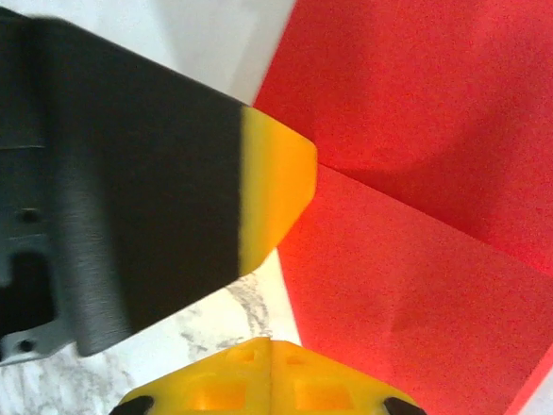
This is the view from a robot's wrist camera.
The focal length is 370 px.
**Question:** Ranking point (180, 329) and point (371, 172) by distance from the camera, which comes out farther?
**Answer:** point (180, 329)

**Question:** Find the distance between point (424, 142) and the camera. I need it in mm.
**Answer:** roughly 92 millimeters

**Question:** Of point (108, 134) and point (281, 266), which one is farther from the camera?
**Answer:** point (281, 266)

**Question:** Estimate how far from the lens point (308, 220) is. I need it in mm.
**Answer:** roughly 107 millimeters

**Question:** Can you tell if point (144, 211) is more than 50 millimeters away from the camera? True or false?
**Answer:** true

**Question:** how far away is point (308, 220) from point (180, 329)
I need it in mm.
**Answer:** roughly 66 millimeters

